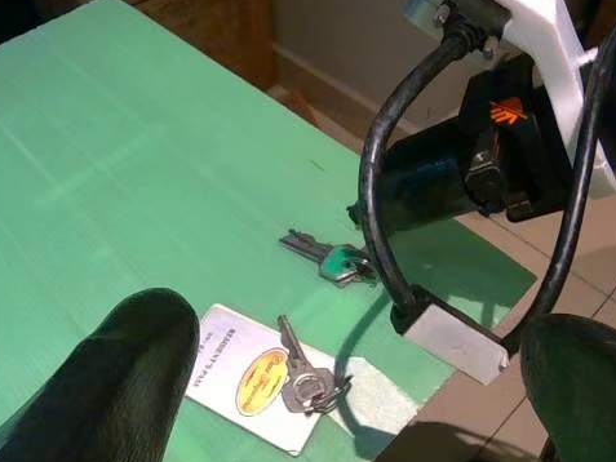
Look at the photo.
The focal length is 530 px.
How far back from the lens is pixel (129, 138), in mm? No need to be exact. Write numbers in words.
Three hundred seventy-three millimetres.
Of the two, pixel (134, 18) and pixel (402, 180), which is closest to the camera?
Pixel (402, 180).
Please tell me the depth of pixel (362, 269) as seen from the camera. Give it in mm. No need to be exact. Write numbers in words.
Two hundred eighty-nine millimetres.
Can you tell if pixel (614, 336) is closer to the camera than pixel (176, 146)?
Yes.
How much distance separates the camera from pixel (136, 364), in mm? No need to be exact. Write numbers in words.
Seventy-one millimetres.
